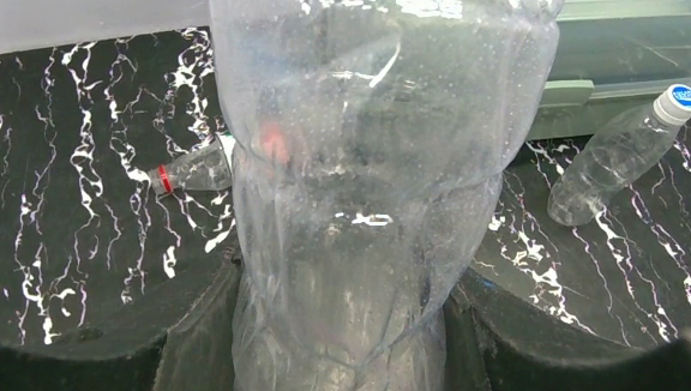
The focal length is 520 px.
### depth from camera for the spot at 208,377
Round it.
10 cm

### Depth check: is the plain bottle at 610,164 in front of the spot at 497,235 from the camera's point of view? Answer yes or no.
yes

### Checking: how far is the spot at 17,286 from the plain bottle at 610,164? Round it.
62 cm

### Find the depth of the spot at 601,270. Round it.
59 cm

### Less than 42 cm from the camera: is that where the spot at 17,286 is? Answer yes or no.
no

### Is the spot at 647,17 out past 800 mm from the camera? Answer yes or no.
no

